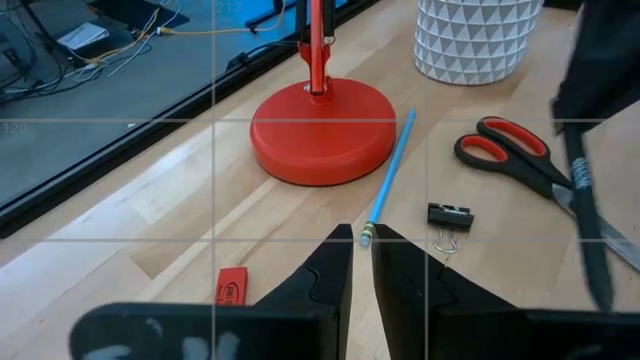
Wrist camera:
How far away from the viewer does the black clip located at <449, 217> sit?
About 246 mm
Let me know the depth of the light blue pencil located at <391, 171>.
About 289 mm
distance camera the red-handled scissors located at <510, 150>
About 292 mm
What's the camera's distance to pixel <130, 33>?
About 2860 mm
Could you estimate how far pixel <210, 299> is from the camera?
About 223 mm
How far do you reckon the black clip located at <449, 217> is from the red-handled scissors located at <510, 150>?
About 104 mm
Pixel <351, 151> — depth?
About 281 mm
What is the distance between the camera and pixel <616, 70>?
About 170 mm
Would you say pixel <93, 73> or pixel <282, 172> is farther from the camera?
Pixel <93, 73>
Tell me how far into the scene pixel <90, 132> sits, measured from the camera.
About 1903 mm
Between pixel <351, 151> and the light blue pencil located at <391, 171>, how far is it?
About 41 mm
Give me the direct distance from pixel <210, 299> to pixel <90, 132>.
About 2159 mm
